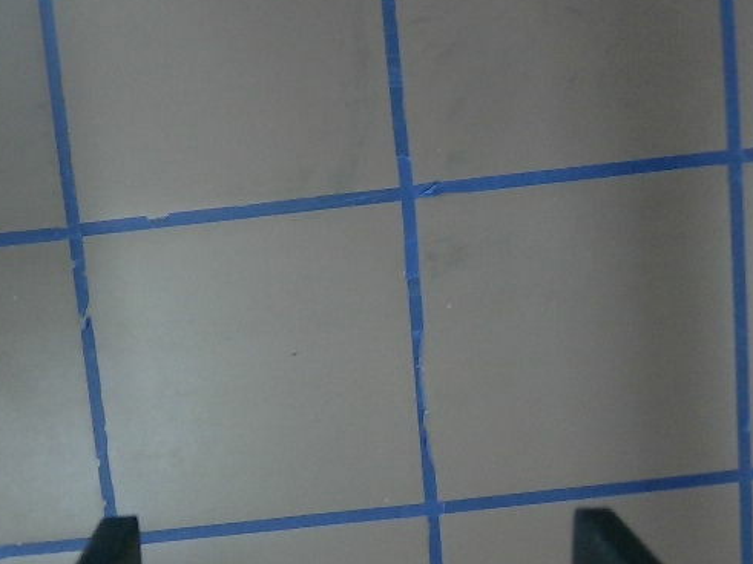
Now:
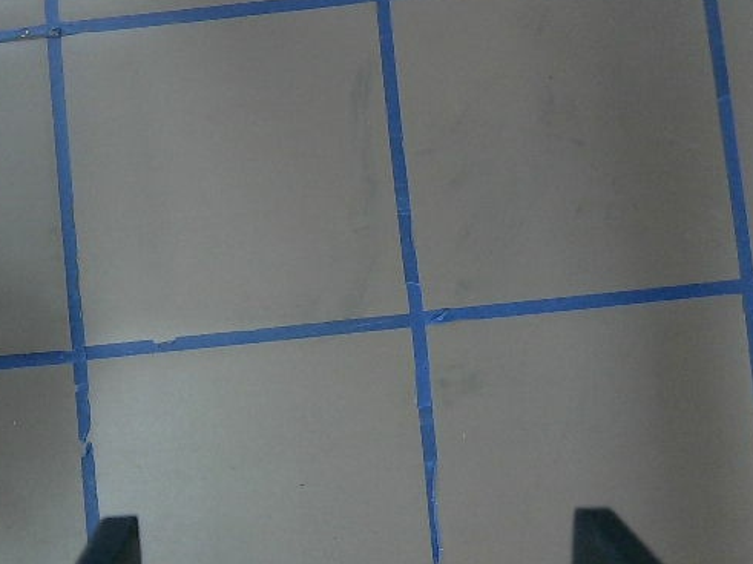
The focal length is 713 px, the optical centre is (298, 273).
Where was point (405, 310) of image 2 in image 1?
[395, 184]
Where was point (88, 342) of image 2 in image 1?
[82, 219]
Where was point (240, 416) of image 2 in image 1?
[233, 289]
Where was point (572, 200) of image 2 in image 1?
[564, 70]
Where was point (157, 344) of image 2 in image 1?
[150, 220]
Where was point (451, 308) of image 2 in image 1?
[440, 181]
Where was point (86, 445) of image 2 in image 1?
[85, 319]
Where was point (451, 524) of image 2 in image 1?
[437, 389]
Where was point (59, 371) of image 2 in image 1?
[55, 248]
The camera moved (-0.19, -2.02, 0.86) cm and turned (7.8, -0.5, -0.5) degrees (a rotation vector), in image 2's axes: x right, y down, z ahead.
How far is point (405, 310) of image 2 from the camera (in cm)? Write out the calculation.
Same point in image 1: (395, 184)
Lens distortion: small
Without the rotation = (395, 184) rotated by (-7.8, 0.5, 0.5) degrees = (401, 282)
Shift in y = 282 − 310 = -28 px
Pixels from centre = 282 − 273 = 9 px
Depth = (focal length × move down − pixels from centre × move ahead) / shift = (713 × (-2.02) − 9 × 0.86) / (-28) = (-1440.26 − 7.74) / (-28) = -1448 / (-28) = 51.7 cm
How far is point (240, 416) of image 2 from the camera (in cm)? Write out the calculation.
Same point in image 1: (233, 289)
Lens distortion: small
Without the rotation = (233, 289) rotated by (-7.8, 0.5, 0.5) degrees = (238, 386)
Shift in y = 386 − 416 = -30 px
Pixels from centre = 386 − 273 = 113 px
Depth = (focal length × move down − pixels from centre × move ahead) / shift = (713 × (-2.02) − 113 × 0.86) / (-30) = (-1440.26 − 97.18) / (-30) = -1537.44 / (-30) = 51.2 cm
